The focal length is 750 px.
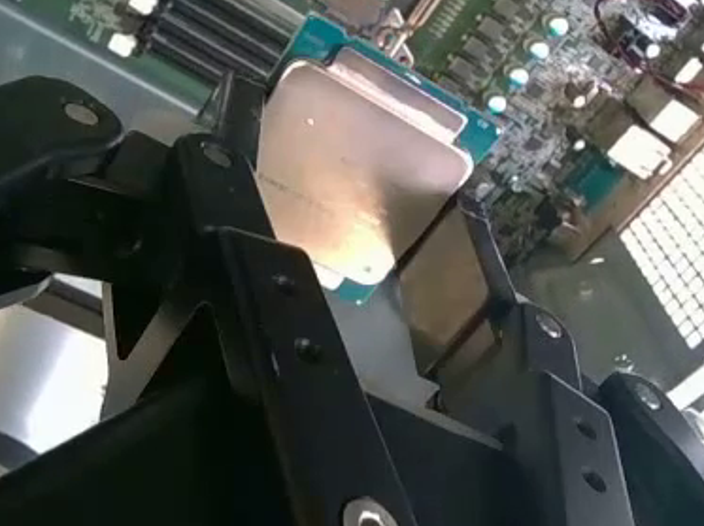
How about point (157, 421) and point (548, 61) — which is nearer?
point (157, 421)

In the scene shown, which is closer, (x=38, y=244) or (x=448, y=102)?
(x=38, y=244)

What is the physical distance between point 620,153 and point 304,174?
216 mm

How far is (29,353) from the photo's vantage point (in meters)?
0.366

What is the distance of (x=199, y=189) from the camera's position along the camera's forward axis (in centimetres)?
10.0

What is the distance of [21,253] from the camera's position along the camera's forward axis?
0.097m

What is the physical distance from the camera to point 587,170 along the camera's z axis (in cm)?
34.9

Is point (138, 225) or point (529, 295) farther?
point (529, 295)

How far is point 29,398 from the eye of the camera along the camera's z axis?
1.193 feet

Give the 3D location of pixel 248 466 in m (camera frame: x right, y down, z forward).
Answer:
(-0.010, 0.019, 0.071)

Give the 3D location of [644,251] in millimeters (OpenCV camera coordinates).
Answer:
(121, -5, 315)

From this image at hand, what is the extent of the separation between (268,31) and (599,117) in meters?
0.151

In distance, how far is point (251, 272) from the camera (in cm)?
8.6

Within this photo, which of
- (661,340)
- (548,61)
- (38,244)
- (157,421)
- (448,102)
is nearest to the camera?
(157,421)

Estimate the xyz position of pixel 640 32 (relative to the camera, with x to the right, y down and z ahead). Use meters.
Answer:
(0.122, -0.098, 0.312)

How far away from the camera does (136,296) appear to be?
4.13 inches

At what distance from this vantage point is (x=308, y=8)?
0.990 feet

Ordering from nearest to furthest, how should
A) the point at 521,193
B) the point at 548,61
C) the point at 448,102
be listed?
the point at 448,102 → the point at 548,61 → the point at 521,193

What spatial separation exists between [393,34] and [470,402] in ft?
0.736

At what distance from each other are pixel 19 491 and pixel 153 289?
44mm

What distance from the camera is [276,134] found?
0.138 meters

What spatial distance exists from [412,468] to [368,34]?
0.253 meters

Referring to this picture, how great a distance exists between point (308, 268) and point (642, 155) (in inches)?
10.37
